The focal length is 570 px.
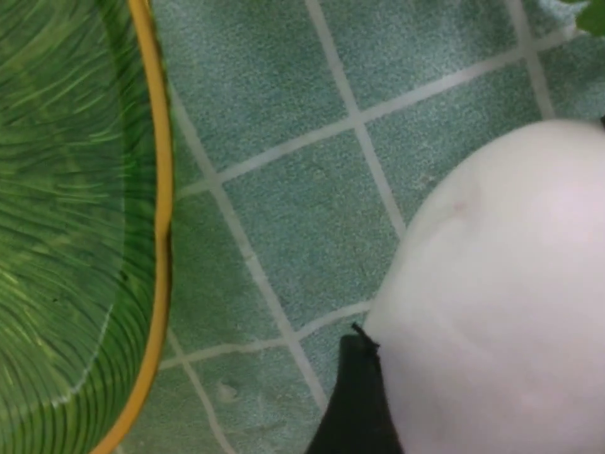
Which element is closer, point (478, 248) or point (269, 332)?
point (478, 248)

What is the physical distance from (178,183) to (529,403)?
106 mm

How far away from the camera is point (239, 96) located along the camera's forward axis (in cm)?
14.8

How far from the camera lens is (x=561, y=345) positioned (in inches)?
3.76

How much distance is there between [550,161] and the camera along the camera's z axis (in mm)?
103

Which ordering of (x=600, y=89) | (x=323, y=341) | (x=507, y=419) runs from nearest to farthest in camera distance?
(x=507, y=419) → (x=600, y=89) → (x=323, y=341)

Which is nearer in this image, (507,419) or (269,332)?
(507,419)

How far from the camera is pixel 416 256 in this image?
111 mm

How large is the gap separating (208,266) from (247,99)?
0.166 ft

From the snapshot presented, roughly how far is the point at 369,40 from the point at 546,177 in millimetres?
57

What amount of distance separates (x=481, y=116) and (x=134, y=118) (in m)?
0.089

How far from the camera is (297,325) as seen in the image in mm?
167

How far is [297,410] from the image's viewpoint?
17.7cm

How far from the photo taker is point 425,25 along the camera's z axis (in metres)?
0.132

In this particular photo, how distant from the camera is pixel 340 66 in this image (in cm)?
14.0

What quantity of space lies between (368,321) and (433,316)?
0.017 meters

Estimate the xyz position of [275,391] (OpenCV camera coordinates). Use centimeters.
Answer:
(-0.9, 5.1, 17.6)

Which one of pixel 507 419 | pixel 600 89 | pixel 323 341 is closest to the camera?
pixel 507 419

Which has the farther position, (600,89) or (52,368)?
(52,368)

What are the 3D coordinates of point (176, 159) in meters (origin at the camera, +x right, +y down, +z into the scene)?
(-0.035, -0.019, 0.159)

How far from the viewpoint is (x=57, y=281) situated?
0.590 feet

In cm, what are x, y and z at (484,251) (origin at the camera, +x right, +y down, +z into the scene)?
(3.2, 0.4, 10.1)

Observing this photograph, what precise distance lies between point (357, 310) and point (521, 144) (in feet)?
0.230
